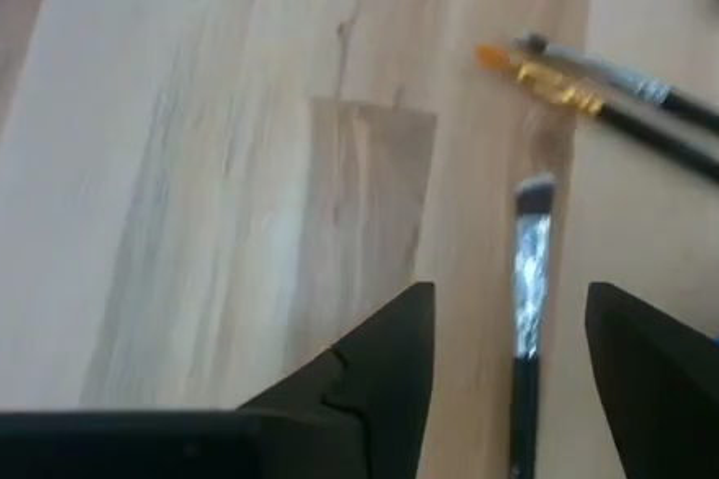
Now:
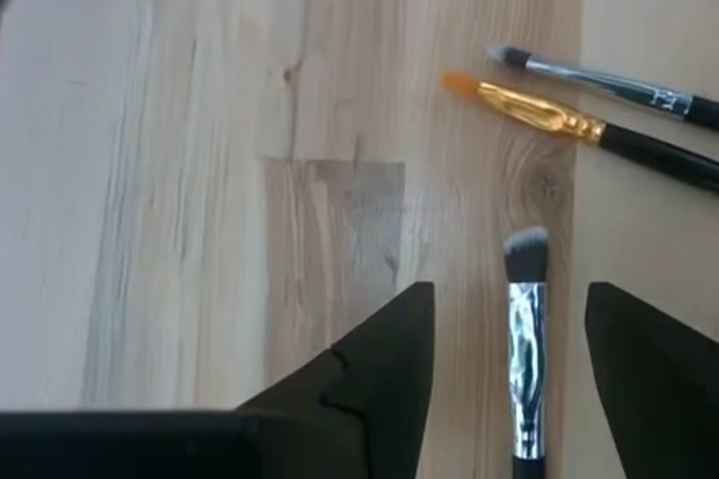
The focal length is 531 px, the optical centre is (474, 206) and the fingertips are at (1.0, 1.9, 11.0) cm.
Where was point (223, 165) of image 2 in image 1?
[272, 98]
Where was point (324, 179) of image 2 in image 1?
[366, 118]
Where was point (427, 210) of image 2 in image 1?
[453, 154]
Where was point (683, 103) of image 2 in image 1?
[661, 94]
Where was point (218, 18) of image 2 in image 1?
out of view
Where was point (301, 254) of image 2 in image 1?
[340, 180]
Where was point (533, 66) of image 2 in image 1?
[551, 50]
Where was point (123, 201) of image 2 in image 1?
[171, 117]
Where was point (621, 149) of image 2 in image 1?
[612, 123]
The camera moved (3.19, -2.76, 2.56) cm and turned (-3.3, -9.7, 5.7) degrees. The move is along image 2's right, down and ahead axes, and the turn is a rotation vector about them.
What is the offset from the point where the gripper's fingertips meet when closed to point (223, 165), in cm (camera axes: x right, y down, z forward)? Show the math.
Same point in image 1: (272, 98)
Lens distortion: small
Without the rotation = (272, 98) rotated by (3.3, 9.7, -5.7) degrees = (357, 88)
Disparity in x = 357 - 223 = 134 px
Pixels from centre = 357 - 474 = -117 px
Depth = (focal length × move right - pixels from centre × move ahead) / disparity = (531 × 3.19 - (-117) × 2.56) / 134 = (1693.89 - (-299.52)) / 134 = 1993.41 / 134 = 14.9 cm
Right of the camera = (x - centre x) × depth / focal length = (223 - 474) × 14.9 / 531 = -7.0 cm
Down from the camera = (y - centre y) × depth / focal length = (165 - 206) × 14.9 / 531 = -1.2 cm
Offset = (right, down, depth) - fingertips = (-7.0, -1.2, 14.9) - (1.0, 1.9, 11.0) = (-8.0, -3.1, 3.9) cm
Between the fingers? no
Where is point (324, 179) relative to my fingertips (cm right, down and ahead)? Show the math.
Same point in image 1: (366, 118)
Lens distortion: small
Without the rotation = (366, 118) rotated by (3.3, 9.7, -5.7) degrees = (447, 95)
Disparity in x = 447 - 324 = 123 px
Pixels from centre = 447 - 474 = -27 px
Depth = (focal length × move right - pixels from centre × move ahead) / disparity = (531 × 3.19 - (-27) × 2.56) / 123 = (1693.89 - (-69.12)) / 123 = 1763.01 / 123 = 14.3 cm
Right of the camera = (x - centre x) × depth / focal length = (324 - 474) × 14.3 / 531 = -4.0 cm
Down from the camera = (y - centre y) × depth / focal length = (179 - 206) × 14.3 / 531 = -0.7 cm
Offset = (right, down, depth) - fingertips = (-4.0, -0.7, 14.3) - (1.0, 1.9, 11.0) = (-5.0, -2.6, 3.3) cm
Between the fingers? no
